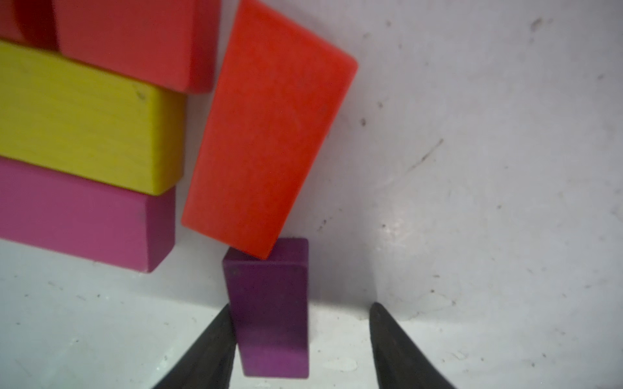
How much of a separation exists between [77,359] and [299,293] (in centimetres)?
13.8

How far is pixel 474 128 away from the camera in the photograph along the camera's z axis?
6.6 cm

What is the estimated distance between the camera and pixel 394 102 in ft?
0.21

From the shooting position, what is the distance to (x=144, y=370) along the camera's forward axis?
0.12 metres

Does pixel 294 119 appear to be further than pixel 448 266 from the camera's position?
No

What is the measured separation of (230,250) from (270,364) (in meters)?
0.05

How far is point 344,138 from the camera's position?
69 millimetres

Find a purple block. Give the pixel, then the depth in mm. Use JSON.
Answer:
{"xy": [269, 310], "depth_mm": 80}

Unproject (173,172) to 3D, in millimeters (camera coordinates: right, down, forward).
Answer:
(-41, -6, 68)

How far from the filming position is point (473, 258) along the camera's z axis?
8.4 centimetres

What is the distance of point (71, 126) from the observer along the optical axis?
0.06m

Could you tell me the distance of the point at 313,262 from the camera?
8.8cm

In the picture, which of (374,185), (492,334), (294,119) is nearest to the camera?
(294,119)

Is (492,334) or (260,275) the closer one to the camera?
(260,275)

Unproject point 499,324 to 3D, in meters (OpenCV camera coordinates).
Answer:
(0.086, 0.055, 0.097)

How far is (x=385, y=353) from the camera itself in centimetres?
7.7

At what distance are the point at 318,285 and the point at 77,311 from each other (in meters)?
0.11

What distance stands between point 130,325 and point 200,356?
6.6 cm
